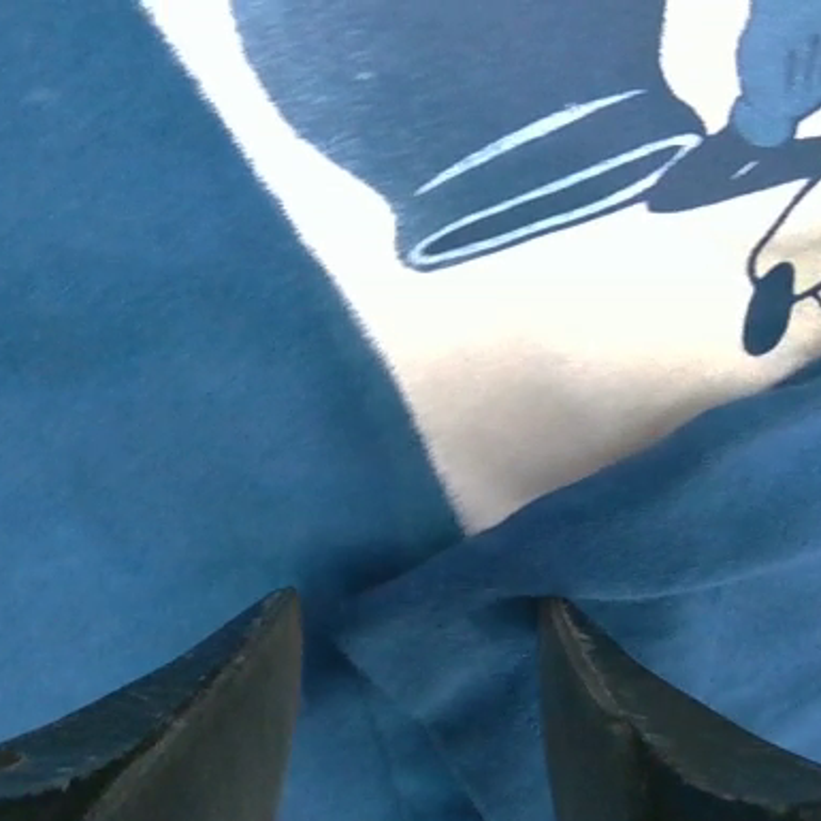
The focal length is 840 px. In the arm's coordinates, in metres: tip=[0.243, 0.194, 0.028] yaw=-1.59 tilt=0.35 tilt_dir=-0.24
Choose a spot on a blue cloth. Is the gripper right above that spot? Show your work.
Blue cloth: pixel (71, 410)
Going straight down, the gripper lands at: (414, 611)
Error right in the picture ~ -0.056 m
Error up in the picture ~ 0.036 m
Picture right, in the arm's axes = (cos(yaw), sin(yaw)) = (cos(-1.59), sin(-1.59)) = (-0.019, -1.000)
Picture up, in the arm's axes = (-sin(yaw), cos(yaw)) = (1.000, -0.019)
Move = error right * picture right + error up * picture up = -0.056 * (-0.019, -1.000) + 0.036 * (1.000, -0.019) = (0.037, 0.055) m
Goal = tip + move = (0.243, 0.194) + (0.037, 0.055) = (0.280, 0.249) m
Distance to move = sqrt(0.037**2 + 0.055**2) = 0.066 m
Lined up (within 0.02 m)? 0.066 >= 0.02, so no
